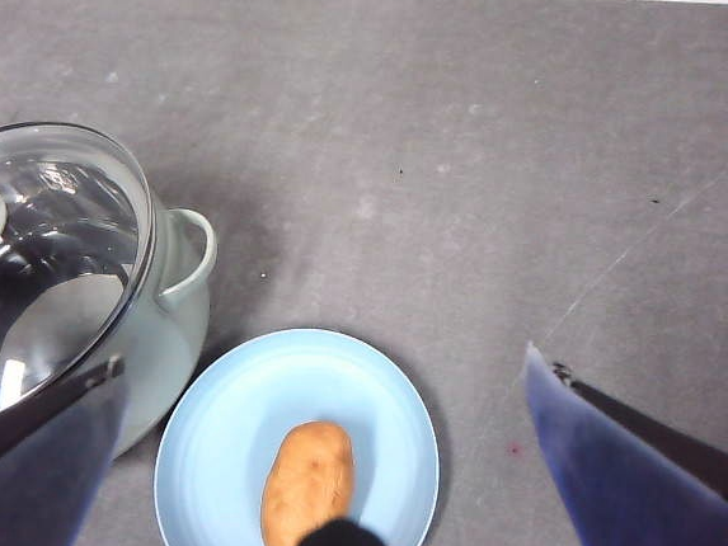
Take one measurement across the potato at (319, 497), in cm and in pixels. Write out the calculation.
True span ≈ 5.4 cm
Endpoints: (266, 485), (349, 505)
Span in the image = √((349 − 266)² + (505 − 485)²) = 85 px
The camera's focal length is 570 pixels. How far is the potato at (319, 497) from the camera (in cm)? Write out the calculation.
Distance from the camera = focal length × true span ÷ span in the image = 570 × 5.4 ÷ 85 = 36.2 cm
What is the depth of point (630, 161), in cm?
52.7
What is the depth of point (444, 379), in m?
0.445
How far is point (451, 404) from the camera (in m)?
0.434
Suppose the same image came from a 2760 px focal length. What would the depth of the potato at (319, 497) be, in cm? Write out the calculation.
Distance from the camera = focal length × true span ÷ span in the image = 2760 × 5.4 ÷ 85 = 175.3 cm
